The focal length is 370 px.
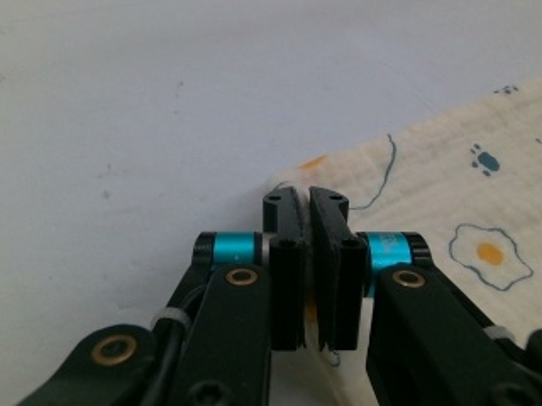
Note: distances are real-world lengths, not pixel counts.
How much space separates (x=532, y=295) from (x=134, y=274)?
0.125 m

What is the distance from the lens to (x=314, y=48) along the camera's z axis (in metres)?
0.194

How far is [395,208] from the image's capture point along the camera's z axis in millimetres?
133

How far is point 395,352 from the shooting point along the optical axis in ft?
0.215

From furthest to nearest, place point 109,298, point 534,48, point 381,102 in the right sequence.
point 534,48 → point 381,102 → point 109,298

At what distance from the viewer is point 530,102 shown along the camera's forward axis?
196mm

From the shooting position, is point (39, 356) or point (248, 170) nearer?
point (39, 356)

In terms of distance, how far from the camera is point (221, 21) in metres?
0.195

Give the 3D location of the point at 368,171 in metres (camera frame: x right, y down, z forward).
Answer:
(0.038, -0.012, 0.145)

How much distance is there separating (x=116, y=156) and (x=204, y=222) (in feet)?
0.143

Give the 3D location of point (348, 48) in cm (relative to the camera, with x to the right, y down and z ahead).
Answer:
(4.2, -8.4, 19.9)

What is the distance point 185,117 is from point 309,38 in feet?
0.296

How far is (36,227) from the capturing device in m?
0.117

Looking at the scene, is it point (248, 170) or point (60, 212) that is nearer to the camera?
point (60, 212)

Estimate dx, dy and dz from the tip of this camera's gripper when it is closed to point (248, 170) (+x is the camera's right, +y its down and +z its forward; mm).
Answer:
(-17, -20, 29)

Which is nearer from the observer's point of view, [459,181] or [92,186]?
[92,186]

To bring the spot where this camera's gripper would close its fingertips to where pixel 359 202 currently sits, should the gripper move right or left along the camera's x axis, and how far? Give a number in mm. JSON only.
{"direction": "right", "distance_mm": 24}

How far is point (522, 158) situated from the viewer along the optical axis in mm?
171

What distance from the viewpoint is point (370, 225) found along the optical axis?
0.406 feet

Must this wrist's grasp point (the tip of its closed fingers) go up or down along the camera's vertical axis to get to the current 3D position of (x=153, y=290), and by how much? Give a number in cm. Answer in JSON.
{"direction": "down", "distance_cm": 1.9}

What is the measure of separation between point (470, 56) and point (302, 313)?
0.204 meters

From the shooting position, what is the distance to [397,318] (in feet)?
0.209

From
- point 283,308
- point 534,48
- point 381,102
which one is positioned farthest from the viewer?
point 534,48

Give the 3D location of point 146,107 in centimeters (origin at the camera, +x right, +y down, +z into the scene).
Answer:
(-5.2, -4.0, 15.3)

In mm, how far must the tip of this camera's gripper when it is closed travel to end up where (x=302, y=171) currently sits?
34

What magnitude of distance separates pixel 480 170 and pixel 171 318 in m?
0.151

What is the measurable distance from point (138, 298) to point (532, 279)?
127 millimetres
